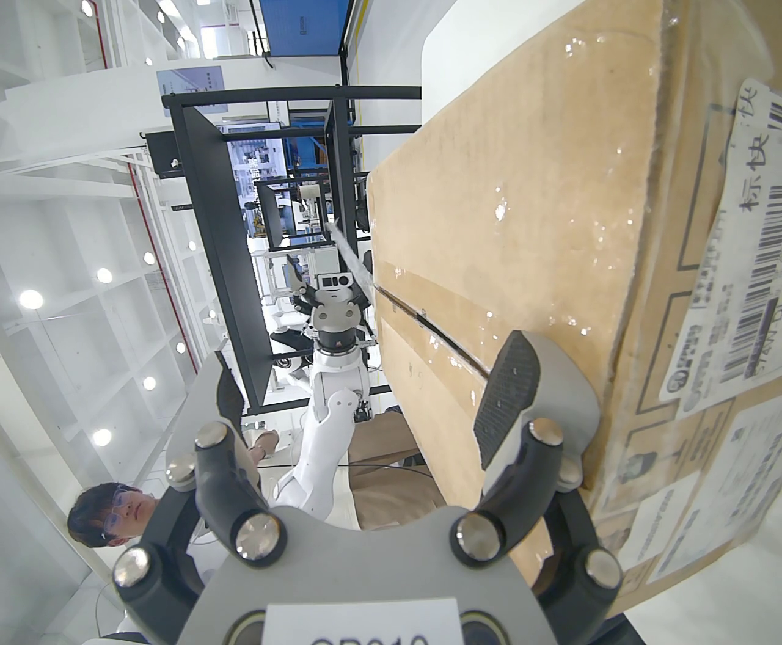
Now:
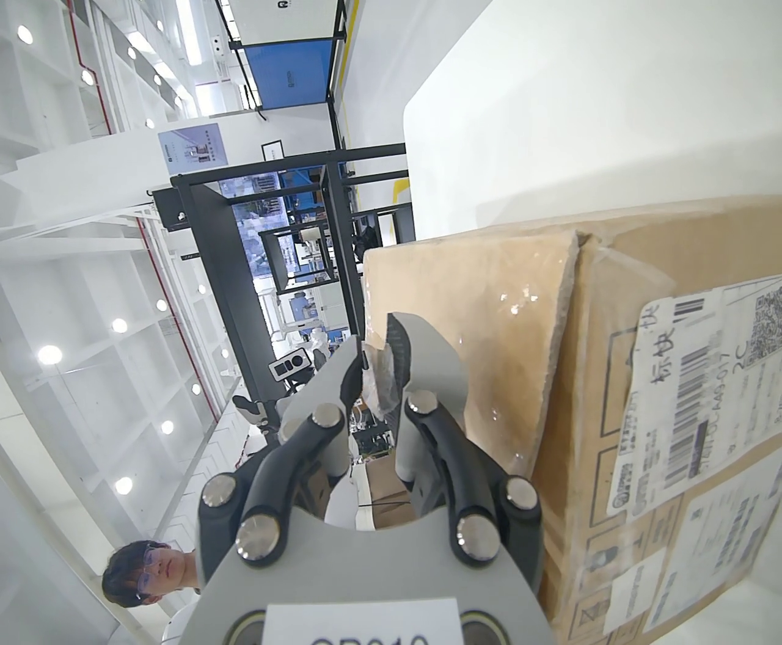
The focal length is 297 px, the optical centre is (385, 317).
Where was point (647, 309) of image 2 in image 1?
[746, 89]
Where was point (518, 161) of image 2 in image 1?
hidden
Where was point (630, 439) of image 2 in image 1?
[706, 286]
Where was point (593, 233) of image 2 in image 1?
out of view
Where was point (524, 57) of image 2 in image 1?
out of view
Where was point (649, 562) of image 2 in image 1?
[680, 487]
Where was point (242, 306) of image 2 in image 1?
[231, 256]
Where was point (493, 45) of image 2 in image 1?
out of view
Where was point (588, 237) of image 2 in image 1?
out of view
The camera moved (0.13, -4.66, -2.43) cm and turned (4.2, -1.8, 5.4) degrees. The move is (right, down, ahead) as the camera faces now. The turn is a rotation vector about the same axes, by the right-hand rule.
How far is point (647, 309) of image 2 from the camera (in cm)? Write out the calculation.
In image 1: (746, 89)
Lens distortion: too large to triangulate
Depth ≈ 7.3 cm
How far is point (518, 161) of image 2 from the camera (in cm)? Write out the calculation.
In image 1: hidden, so can't triangulate
Depth ≈ 29.5 cm
